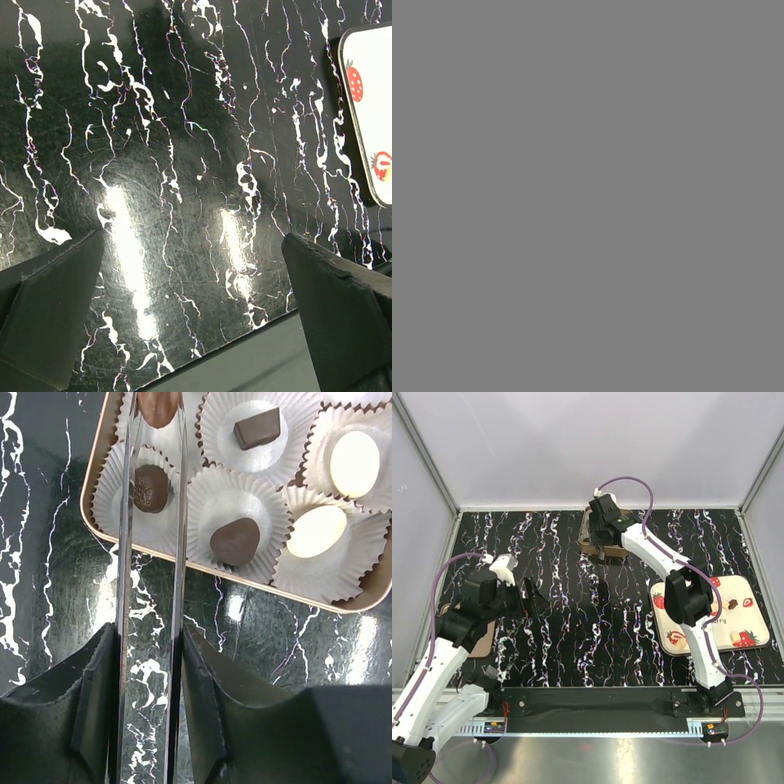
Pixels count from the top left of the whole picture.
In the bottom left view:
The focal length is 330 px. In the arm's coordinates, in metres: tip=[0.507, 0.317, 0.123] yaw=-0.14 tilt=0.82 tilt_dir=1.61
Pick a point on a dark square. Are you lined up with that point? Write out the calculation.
Dark square: at (257, 429)
Going straight down, the gripper lands at: (175, 604)
Offset right in the picture ≈ 0.057 m
Offset up in the picture ≈ 0.115 m
Picture right, in the arm's axes = (cos(yaw), sin(yaw)) = (cos(-0.14), sin(-0.14)) = (0.990, -0.140)
Picture up, in the arm's axes = (-sin(yaw), cos(yaw)) = (0.140, 0.990)
Move = offset right × picture right + offset up × picture up = 0.057 × (0.990, -0.140) + 0.115 × (0.140, 0.990) = (0.073, 0.106) m
Goal = tip + move = (0.507, 0.317) + (0.073, 0.106) = (0.580, 0.423) m
Length of the move = √(0.073² + 0.106²) = 0.129 m
Lined up (within 0.02 m)? 0.129 ≥ 0.02, so no
